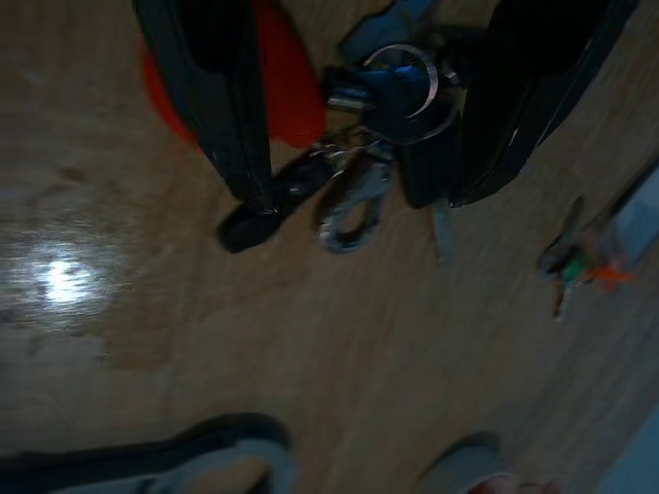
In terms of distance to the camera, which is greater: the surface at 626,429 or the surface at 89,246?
the surface at 626,429

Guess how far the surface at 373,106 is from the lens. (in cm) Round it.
13 centimetres

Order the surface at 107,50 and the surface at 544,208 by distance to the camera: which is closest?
the surface at 107,50

